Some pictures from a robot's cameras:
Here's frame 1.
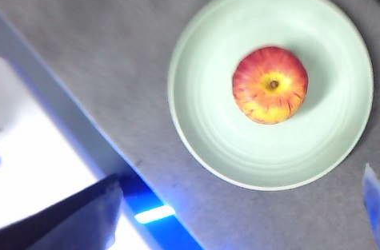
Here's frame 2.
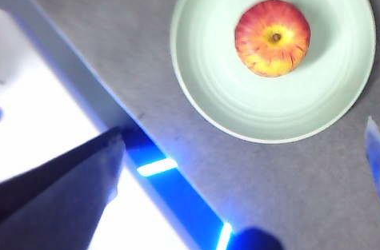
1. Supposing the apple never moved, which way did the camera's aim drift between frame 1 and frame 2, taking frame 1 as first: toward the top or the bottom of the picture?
the bottom
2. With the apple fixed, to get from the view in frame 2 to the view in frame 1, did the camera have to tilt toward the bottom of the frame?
no
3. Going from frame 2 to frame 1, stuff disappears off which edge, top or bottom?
bottom
